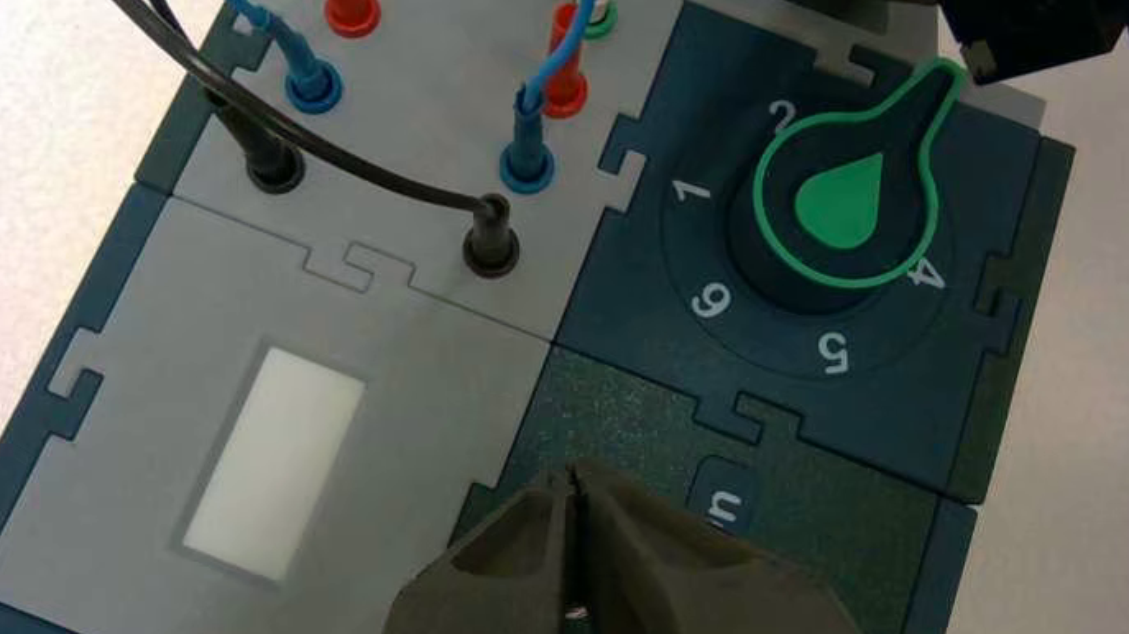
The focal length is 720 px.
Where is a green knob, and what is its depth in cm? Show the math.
Location: (838, 201)
Endpoints: (845, 114), (912, 266)
Apparent size = sqrt((912 - 845)**2 + (266 - 114)**2) = 166 px
Actual size ~ 3.8 cm
Depth = focal length * actual size / apparent size = 720 * 3.8 / 166 = 16.5 cm
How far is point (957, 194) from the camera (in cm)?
18.0
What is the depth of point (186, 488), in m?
0.161
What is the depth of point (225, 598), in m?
0.158
